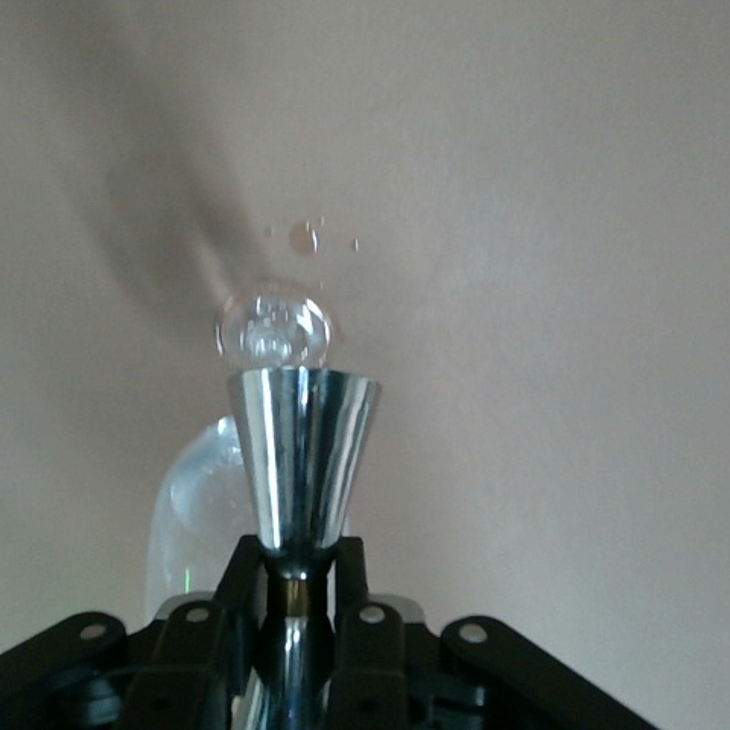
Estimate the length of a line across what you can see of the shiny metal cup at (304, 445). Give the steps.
True span ≈ 5.0 cm
Endpoints: (304, 368), (304, 578)
Span in the image = 578 - 368 = 210 px
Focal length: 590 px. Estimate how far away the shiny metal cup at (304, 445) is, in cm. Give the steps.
Distance from the camera = focal length · true span / span in the image = 590 · 5.0 / 210 = 14.0 cm
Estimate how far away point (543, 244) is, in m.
0.321
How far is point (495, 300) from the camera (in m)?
0.341
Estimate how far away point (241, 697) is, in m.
0.129
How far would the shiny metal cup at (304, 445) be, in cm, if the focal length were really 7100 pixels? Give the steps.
Distance from the camera = focal length · true span / span in the image = 7100 · 5.0 / 210 = 169.0 cm
